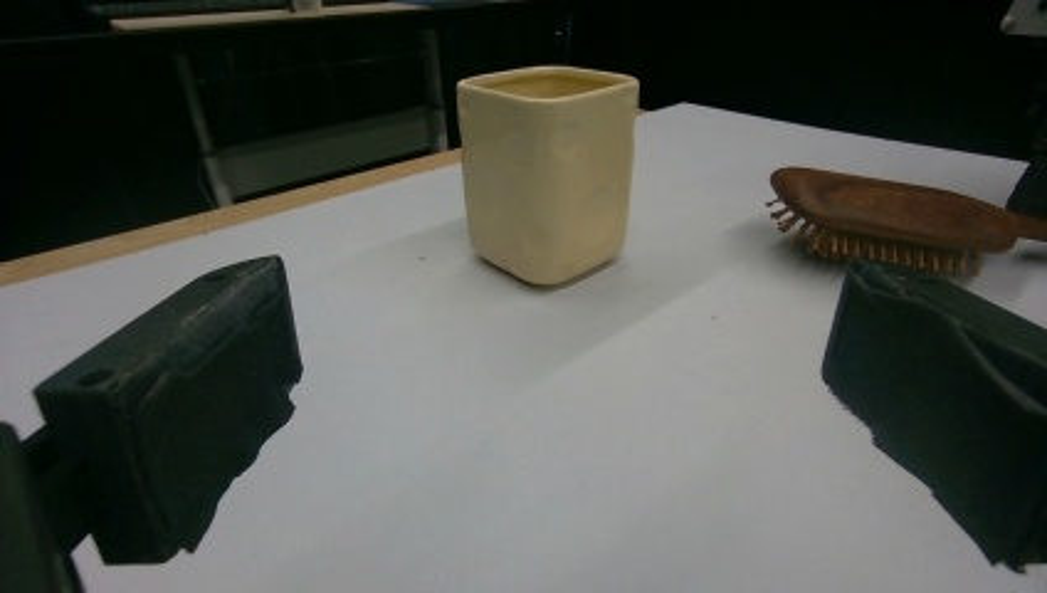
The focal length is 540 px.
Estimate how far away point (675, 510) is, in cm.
18.8
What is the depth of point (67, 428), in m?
0.054
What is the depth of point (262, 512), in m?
0.187
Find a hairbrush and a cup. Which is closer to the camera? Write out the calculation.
Hairbrush: at (914, 235), depth: about 30.0 cm
Cup: at (546, 117), depth: about 25.9 cm
Comparison: 25.9 < 30.0
Answer: cup
